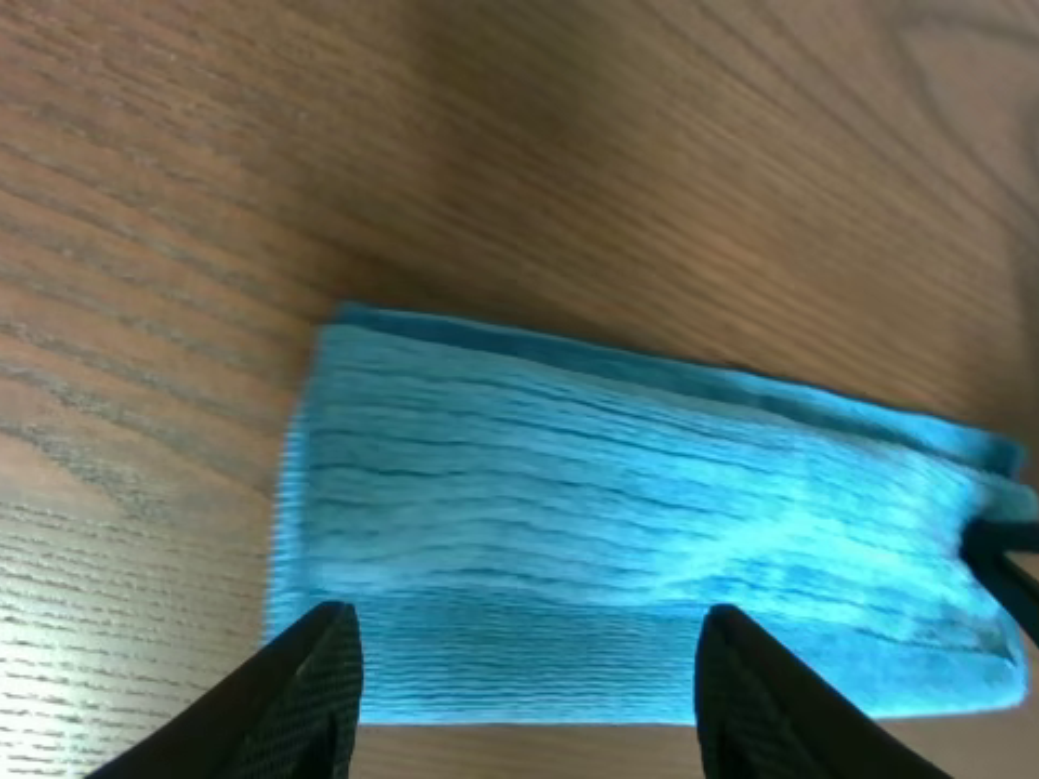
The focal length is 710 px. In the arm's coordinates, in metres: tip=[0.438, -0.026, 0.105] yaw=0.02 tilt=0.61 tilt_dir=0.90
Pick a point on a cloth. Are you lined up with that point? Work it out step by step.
Cloth: at (553, 490)
Spot straight below the gripper: (359, 515)
Offset right in the image ≈ 0.057 m
Offset up in the image ≈ 0.004 m
Image right, in the arm's axes = (cos(yaw), sin(yaw)) = (cos(0.02), sin(0.02)) = (1.000, 0.020)
Image up, in the arm's axes = (-sin(yaw), cos(yaw)) = (-0.020, 1.000)
Move = offset right * image right + offset up * image up = 0.057 * (1.000, 0.020) + 0.004 * (-0.020, 1.000) = (0.057, 0.005) m
Goal = tip + move = (0.438, -0.026) + (0.057, 0.005) = (0.495, -0.021) m
Distance to move = sqrt(0.057^2 + 0.005^2) = 0.057 m
Lined up (within 0.02 m)? 0.057 >= 0.02, so no
